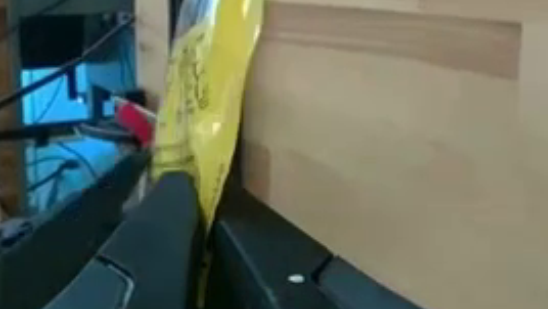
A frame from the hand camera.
Tell me the distance between the camera and the surface at (x=320, y=213). Answer in mm.
394 mm.
Distance from camera to the surface at (x=301, y=39): does it exceed 900 mm?
No.
From where this photo was taken, how far away is the surface at (x=346, y=56), in mm?
355 mm.
From the viewpoint of this shot, is the surface at (x=152, y=219) under 100 mm away?
Yes.
